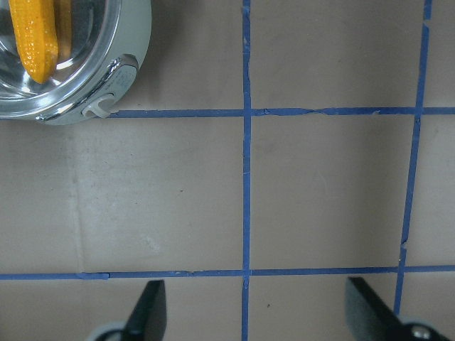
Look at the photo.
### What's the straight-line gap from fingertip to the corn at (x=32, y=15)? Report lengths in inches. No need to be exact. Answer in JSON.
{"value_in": 14}

